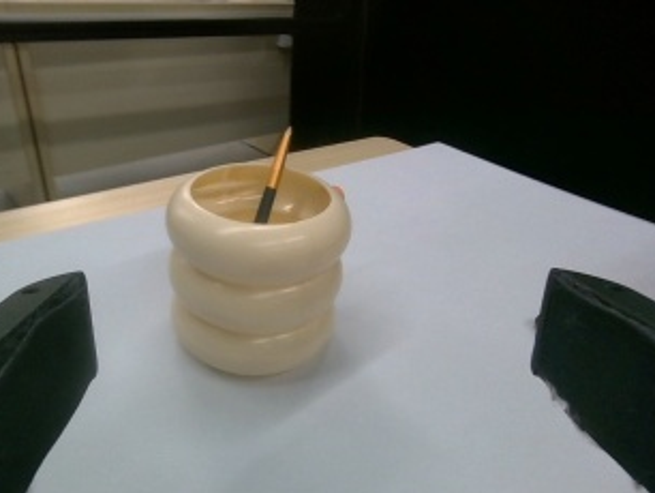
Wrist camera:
Prompt: Determine the physical width of the cup. In metres, please. No need to be exact.
Response: 0.10

Prompt: Can you tell me whether the cup or the thin pencil-like stick is closer to the camera?
Response: cup

